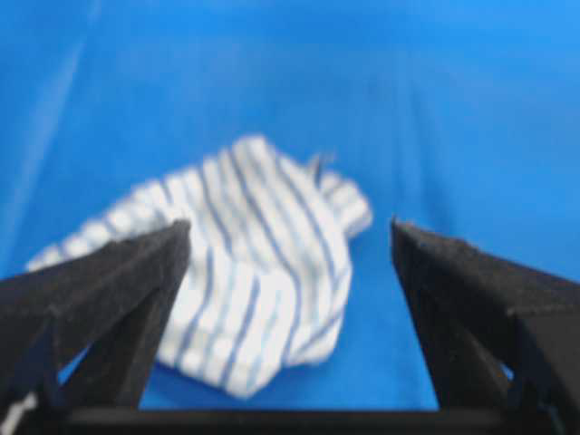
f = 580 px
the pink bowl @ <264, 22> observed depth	Not in the image
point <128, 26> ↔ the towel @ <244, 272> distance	30.1 cm
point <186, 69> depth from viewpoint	48.4 cm
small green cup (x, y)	Small green cup not visible
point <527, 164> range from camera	42.6 cm
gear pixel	Not in frame
